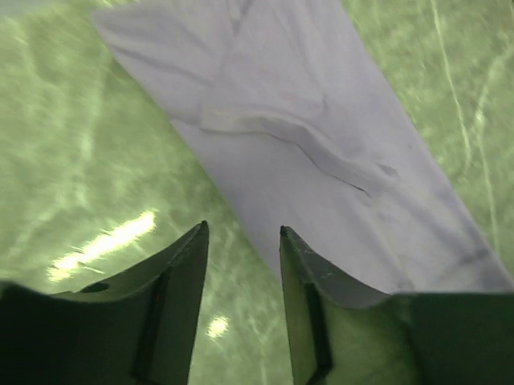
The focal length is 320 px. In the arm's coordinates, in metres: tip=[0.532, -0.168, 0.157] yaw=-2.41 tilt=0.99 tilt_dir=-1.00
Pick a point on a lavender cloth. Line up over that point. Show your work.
Lavender cloth: at (271, 87)
Where the gripper would land: (213, 227)
Gap right in the picture ~ 0.052 m
Gap up in the picture ~ 0.134 m
Picture right, in the arm's axes = (cos(yaw), sin(yaw)) = (cos(-2.41), sin(-2.41)) = (-0.744, -0.668)
Picture up, in the arm's axes = (-sin(yaw), cos(yaw)) = (0.668, -0.744)
Move = gap right * picture right + gap up * picture up = 0.052 * (-0.744, -0.668) + 0.134 * (0.668, -0.744) = (0.051, -0.134) m
New position = tip + move = (0.532, -0.168) + (0.051, -0.134) = (0.583, -0.302) m
Distance to move = sqrt(0.051**2 + (-0.134)**2) = 0.143 m
Lined up to begin with (within 0.02 m)? 0.143 >= 0.02, so no
